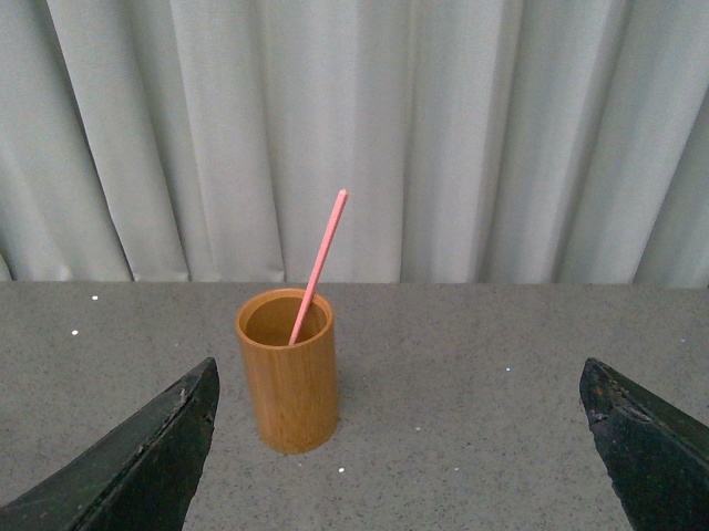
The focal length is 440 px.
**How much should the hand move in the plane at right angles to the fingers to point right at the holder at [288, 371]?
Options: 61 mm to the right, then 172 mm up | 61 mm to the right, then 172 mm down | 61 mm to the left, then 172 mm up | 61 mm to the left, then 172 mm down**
61 mm to the left, then 172 mm down

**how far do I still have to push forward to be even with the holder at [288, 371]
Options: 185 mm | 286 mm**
185 mm

